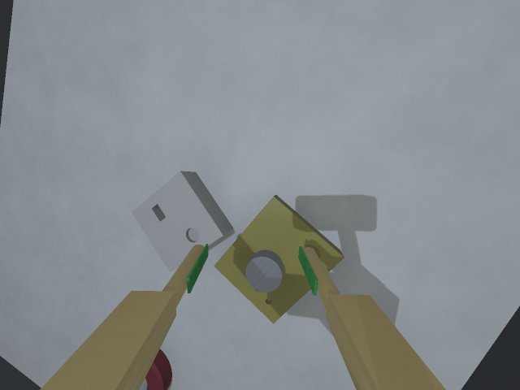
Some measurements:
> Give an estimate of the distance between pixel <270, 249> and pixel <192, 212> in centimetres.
9.5
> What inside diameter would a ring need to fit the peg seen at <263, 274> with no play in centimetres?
3.7
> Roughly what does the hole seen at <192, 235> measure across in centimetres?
1.7
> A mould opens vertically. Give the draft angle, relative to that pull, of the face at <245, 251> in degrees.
90
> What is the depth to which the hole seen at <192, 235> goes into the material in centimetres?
0.5
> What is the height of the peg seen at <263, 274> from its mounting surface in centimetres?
1.7
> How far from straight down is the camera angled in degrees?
14
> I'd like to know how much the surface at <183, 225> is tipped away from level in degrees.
1
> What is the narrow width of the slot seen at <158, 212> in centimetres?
1.0
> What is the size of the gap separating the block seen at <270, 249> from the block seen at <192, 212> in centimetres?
1.3
